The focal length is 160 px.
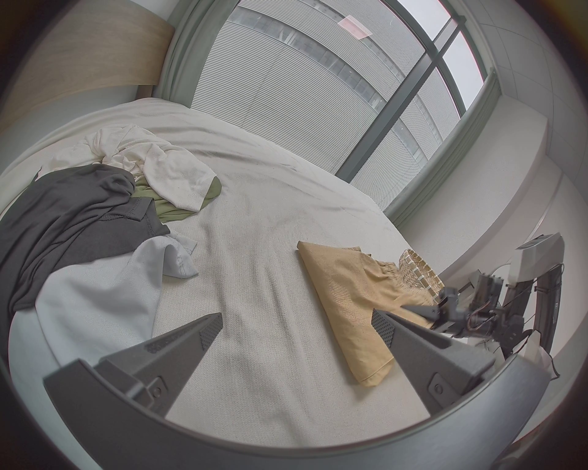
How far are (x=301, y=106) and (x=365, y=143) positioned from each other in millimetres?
621

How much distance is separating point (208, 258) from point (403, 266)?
548 millimetres

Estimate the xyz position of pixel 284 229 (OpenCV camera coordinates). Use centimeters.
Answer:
(-1.9, -1.2, 33.4)

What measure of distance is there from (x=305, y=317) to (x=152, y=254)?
0.209m

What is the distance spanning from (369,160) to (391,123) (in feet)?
1.237

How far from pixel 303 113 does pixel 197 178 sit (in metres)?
1.099

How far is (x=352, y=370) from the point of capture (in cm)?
16.8

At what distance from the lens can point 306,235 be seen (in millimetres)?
360

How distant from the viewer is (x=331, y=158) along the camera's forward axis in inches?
50.57

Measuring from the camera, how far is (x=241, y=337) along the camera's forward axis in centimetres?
15.3

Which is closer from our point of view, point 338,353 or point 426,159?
point 338,353

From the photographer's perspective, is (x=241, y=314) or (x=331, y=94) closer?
(x=241, y=314)

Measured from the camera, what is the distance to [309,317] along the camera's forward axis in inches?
8.56

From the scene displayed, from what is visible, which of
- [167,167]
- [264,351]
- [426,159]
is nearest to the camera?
[264,351]

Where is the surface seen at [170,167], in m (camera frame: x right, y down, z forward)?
(-0.221, -0.121, 0.225)

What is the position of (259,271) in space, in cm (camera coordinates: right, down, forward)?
(-5.1, 5.5, 23.1)

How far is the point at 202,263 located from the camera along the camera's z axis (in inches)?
7.49

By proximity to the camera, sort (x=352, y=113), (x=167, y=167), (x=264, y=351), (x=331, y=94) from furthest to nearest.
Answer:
(x=352, y=113) → (x=331, y=94) → (x=167, y=167) → (x=264, y=351)

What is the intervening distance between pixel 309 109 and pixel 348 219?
37.38 inches

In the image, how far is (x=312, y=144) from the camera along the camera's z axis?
1.163 m

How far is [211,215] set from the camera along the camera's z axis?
9.98 inches

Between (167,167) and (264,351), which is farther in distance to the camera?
(167,167)

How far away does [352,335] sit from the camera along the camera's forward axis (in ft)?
0.616
